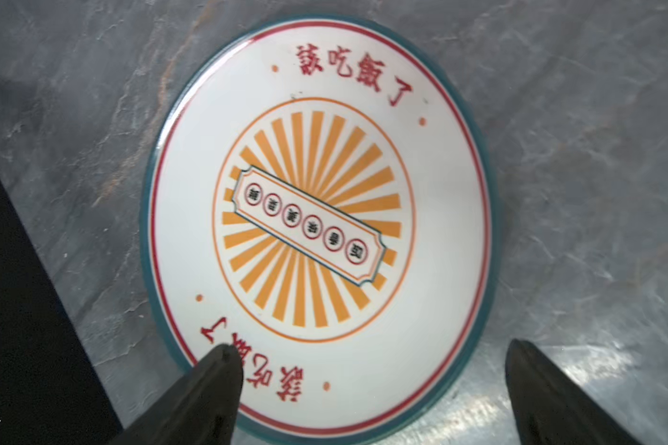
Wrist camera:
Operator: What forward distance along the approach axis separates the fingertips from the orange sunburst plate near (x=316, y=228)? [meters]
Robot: Ignoring sideways offset, the orange sunburst plate near (x=316, y=228) is ahead of the fingertips along the tool axis by 0.084 m.
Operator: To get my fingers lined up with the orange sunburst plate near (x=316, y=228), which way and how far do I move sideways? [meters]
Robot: Laterally, the orange sunburst plate near (x=316, y=228) lies away from the gripper tips by 0.029 m left.
